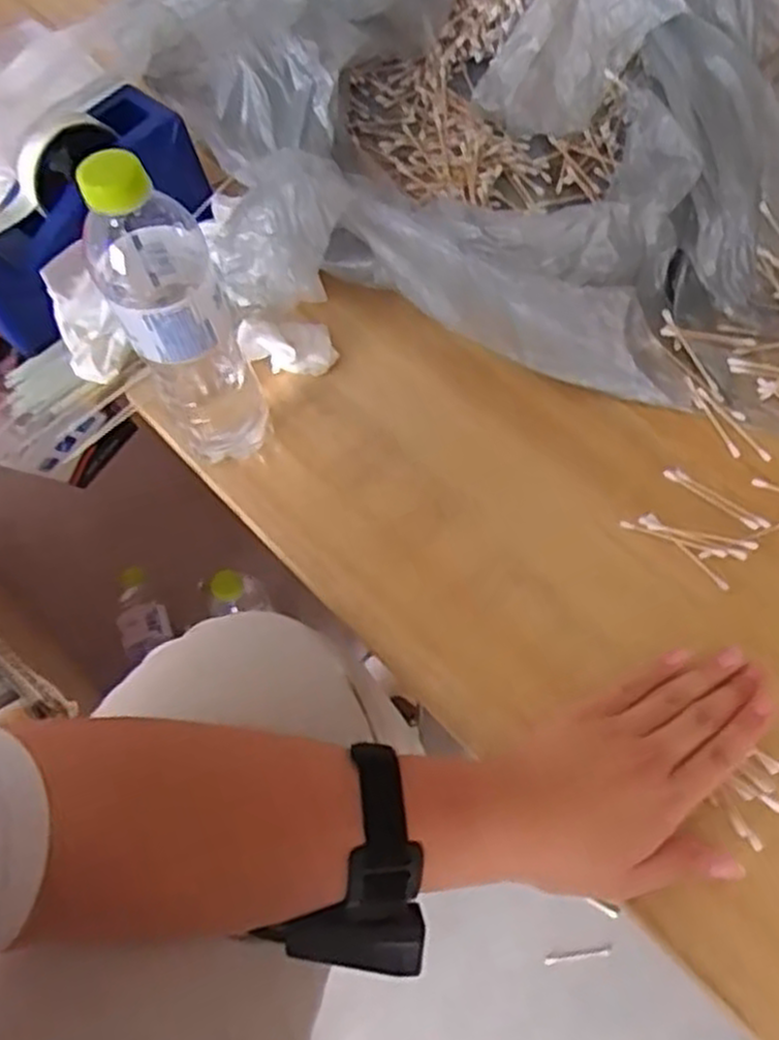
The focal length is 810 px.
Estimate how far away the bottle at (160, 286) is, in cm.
50.9
